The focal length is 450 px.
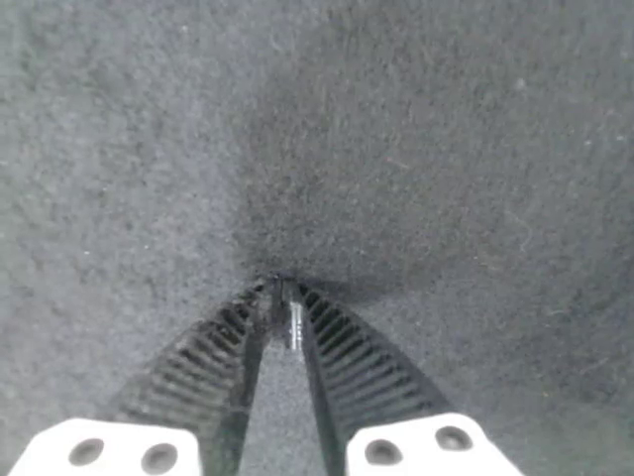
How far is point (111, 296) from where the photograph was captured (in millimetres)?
118

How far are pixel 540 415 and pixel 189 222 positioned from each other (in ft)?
0.355

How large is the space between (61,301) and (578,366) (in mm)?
138

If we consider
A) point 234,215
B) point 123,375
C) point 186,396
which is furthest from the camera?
point 123,375

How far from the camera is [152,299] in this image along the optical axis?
118 mm

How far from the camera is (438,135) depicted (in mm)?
98

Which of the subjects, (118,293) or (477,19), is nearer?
(477,19)

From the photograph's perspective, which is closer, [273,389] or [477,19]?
[477,19]

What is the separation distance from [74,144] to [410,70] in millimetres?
78

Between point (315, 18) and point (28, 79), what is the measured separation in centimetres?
6.5

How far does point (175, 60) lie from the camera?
9.6cm

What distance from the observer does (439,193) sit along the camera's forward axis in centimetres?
10.3

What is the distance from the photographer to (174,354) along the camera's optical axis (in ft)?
0.305

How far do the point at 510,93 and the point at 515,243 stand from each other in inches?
1.36

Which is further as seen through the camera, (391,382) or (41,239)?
(41,239)

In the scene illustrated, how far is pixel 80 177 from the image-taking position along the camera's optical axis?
0.107 metres

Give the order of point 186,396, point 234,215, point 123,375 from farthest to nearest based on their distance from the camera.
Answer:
point 123,375, point 234,215, point 186,396

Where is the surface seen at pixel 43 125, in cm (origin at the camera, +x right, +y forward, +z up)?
(-6.5, 10.2, 2.6)

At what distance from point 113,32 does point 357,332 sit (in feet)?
0.273

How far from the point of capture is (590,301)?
111mm

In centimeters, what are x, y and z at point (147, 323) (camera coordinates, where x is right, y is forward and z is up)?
(-4.9, 12.1, -2.3)

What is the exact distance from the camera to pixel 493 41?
3.58 inches

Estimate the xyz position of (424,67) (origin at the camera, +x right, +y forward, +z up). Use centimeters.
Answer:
(2.0, 9.3, 3.6)
